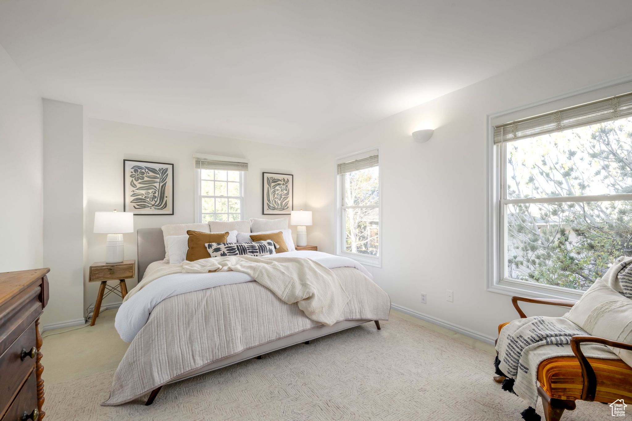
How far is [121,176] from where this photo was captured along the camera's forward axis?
12.3 feet

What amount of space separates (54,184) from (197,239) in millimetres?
1543

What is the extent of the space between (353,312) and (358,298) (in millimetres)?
138

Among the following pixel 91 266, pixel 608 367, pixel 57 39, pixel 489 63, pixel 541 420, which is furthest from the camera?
pixel 91 266

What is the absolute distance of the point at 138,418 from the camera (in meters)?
1.73

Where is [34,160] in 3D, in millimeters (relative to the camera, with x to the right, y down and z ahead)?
(-2662, -469, 2752)

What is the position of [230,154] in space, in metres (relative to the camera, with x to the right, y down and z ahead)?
(-1.34, -0.88, 4.58)

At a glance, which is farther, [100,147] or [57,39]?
[100,147]

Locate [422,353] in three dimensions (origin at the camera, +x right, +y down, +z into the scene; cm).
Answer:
(91, 123, 249)

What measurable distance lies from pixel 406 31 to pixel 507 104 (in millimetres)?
1245

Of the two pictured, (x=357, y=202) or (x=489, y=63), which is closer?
(x=489, y=63)

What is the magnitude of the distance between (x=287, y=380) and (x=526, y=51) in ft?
10.1

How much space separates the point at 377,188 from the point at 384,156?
46 cm

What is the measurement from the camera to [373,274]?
3965 mm

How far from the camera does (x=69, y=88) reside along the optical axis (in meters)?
2.82

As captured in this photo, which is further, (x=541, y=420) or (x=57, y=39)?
(x=57, y=39)

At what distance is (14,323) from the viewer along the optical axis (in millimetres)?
882

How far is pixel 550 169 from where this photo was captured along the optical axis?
7.91ft

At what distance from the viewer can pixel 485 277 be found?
2.69 meters

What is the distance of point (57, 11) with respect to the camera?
69.9 inches

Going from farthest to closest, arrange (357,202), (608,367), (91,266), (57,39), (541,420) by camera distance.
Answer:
1. (357,202)
2. (91,266)
3. (57,39)
4. (541,420)
5. (608,367)

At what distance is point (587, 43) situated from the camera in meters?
2.13

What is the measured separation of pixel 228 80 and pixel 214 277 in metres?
1.77
